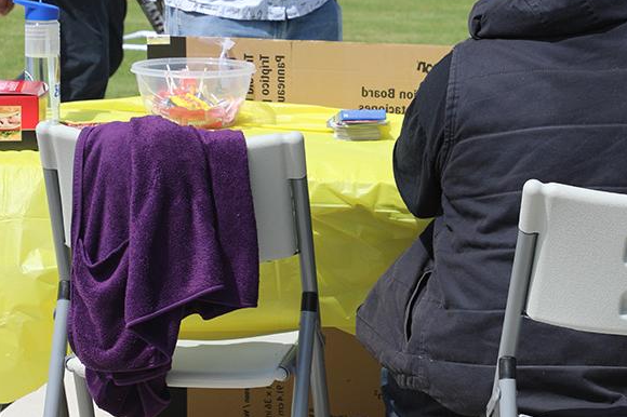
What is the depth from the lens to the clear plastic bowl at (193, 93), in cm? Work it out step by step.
Edges: (131, 71), (254, 71)
True span parallel to the image plane: about 26.3 cm
Span in the image = 254 - 131 = 123 px
Focal length: about 1640 px
Depth = focal length * true span / span in the image = 1640 * 26.3 / 123 = 350.7 cm
